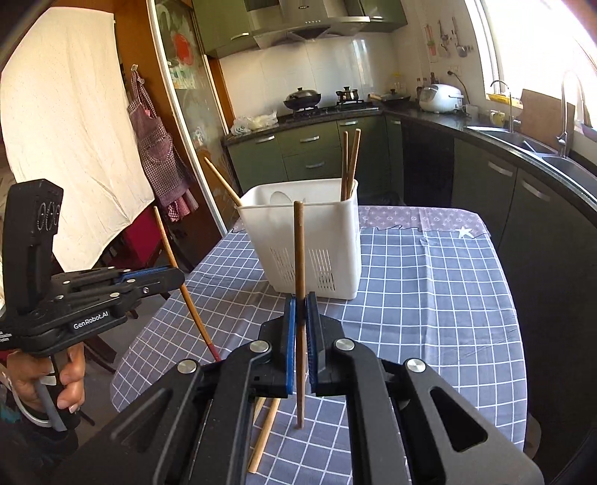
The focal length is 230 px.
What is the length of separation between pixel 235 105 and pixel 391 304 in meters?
2.254

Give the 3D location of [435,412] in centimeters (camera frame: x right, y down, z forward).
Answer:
(3.9, 4.7, 4.3)

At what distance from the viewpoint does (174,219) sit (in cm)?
134.0

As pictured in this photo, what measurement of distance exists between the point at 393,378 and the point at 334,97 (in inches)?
91.51

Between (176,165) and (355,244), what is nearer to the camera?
(355,244)

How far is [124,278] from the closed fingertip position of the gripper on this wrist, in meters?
0.138

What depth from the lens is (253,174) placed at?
5.875 feet

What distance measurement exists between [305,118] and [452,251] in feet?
5.219

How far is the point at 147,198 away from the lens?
3.582 feet

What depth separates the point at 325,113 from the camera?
1.576 meters

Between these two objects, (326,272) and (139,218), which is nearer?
(326,272)

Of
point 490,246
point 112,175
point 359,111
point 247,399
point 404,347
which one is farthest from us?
point 359,111

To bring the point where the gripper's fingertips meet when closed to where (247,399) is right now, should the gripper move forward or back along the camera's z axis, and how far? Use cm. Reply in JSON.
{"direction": "back", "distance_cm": 7.4}

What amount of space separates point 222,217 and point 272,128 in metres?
0.766

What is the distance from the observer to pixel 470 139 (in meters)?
0.657

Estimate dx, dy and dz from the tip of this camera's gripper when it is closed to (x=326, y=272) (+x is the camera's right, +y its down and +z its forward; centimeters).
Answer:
(3.6, -0.4, 15.9)

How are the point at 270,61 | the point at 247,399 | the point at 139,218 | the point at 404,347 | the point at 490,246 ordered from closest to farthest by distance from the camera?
the point at 247,399 → the point at 404,347 → the point at 490,246 → the point at 139,218 → the point at 270,61

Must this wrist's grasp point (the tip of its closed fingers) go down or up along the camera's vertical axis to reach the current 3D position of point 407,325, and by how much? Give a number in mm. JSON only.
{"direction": "down", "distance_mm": 64}

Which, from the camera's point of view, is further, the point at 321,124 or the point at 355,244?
the point at 321,124

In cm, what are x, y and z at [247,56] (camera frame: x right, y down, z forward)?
(-46.4, -178.9, 157.6)

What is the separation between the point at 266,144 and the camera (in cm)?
164.0

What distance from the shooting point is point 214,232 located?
1450 millimetres

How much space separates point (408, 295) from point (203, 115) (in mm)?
1640

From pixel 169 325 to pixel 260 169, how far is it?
1.608m

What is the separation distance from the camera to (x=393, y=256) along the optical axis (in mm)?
364

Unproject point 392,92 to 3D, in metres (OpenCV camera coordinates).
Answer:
(0.821, -1.319, 1.521)

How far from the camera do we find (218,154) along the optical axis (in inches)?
60.35
